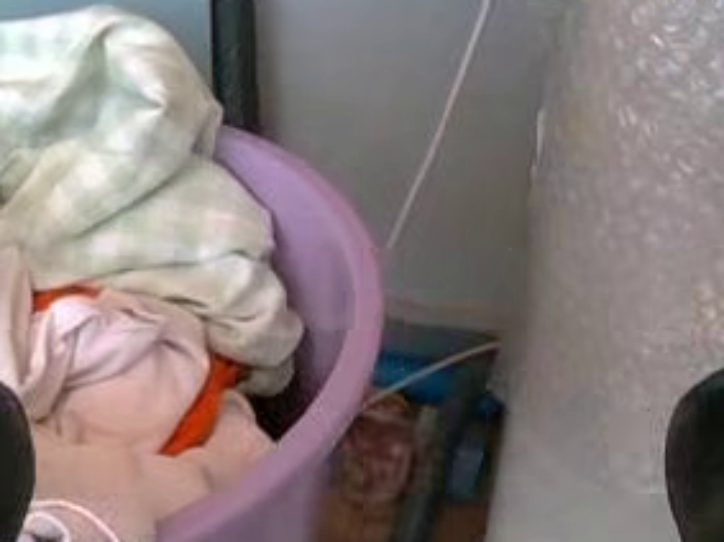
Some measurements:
Say which is more distant from the camera: the point at (492, 522) or the point at (640, 190).

The point at (492, 522).

At what distance from the camera does the point at (438, 384) appear?

113.8 cm.

Hey, which is nearer the camera, the point at (469, 405) or the point at (566, 129)?

The point at (566, 129).

Estimate the distance between the camera and the point at (643, 359).

46.2 cm.

How far away from the viewer does the point at (571, 172) sit?

44.8 cm.

Compute the norm of the vector from the point at (469, 405) to the point at (640, 190).

68.3 cm.

